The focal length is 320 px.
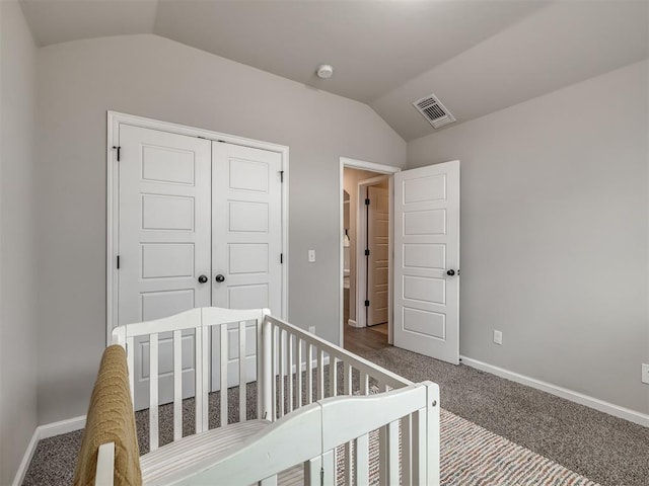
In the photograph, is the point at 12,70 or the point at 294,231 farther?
the point at 294,231

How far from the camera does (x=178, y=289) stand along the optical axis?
242cm

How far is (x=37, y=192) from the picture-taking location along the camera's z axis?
1.94 meters

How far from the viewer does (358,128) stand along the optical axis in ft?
11.1

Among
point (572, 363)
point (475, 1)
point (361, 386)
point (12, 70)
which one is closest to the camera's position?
point (361, 386)

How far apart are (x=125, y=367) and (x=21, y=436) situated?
1292mm

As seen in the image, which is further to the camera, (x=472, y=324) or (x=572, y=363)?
(x=472, y=324)

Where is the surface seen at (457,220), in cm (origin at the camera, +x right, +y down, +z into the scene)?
(127, -22, 308)

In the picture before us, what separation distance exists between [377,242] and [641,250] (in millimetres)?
2797

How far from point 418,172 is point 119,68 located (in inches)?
106

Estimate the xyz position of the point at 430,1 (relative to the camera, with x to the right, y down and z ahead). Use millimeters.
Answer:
(658, -1502, 2014)

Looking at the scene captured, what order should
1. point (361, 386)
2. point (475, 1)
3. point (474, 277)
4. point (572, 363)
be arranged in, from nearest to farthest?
point (361, 386), point (475, 1), point (572, 363), point (474, 277)

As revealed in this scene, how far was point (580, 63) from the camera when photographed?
227cm

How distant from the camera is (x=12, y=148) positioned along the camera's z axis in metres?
1.52

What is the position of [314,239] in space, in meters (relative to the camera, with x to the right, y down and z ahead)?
(-0.09, -0.03, 3.10)

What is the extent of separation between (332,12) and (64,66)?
5.67ft

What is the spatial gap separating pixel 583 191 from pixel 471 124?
1.16 meters

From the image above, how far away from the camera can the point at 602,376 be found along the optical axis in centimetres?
229

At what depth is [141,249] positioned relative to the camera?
7.46 ft

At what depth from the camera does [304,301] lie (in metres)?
3.01

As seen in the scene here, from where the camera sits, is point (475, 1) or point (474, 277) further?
point (474, 277)

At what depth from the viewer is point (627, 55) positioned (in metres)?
2.12

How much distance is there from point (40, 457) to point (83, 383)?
41 centimetres
